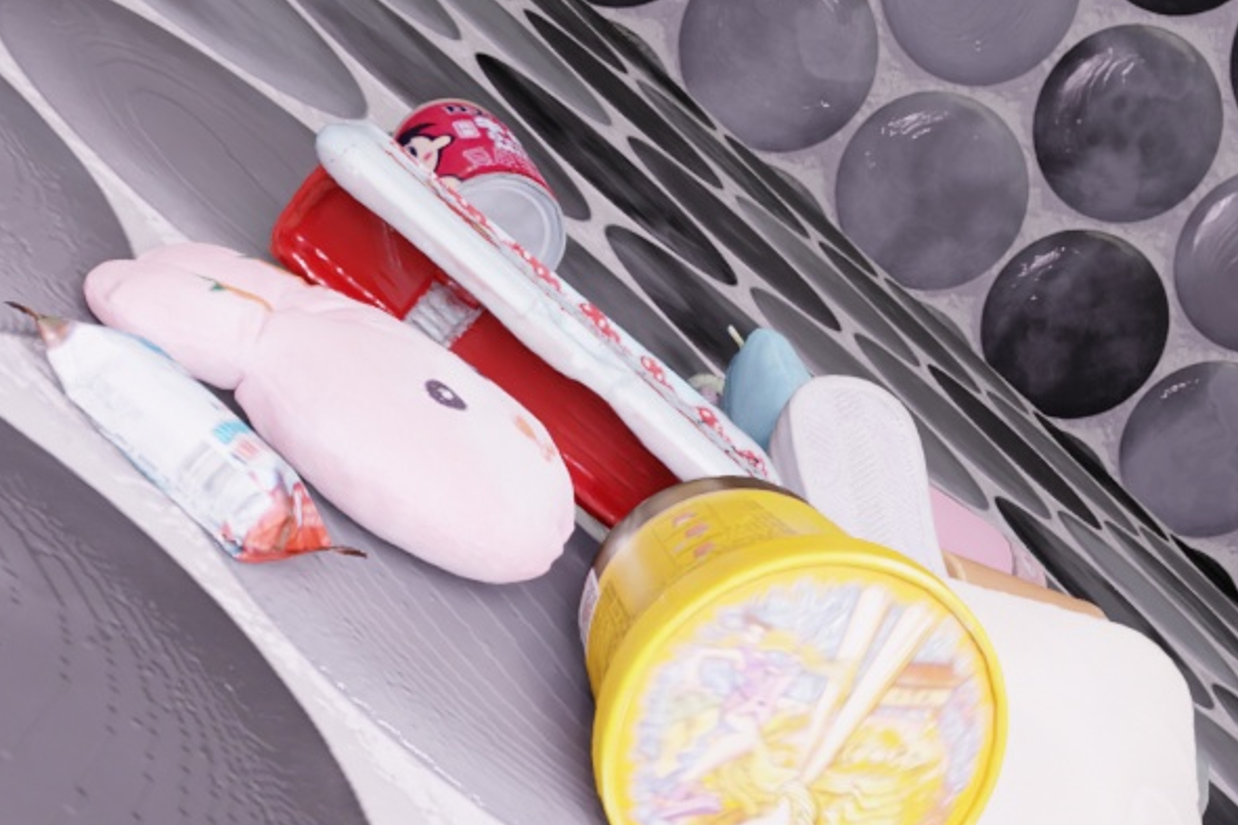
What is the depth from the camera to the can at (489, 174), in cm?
90.6
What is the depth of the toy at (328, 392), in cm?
59.8
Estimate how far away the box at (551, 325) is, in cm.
67.6
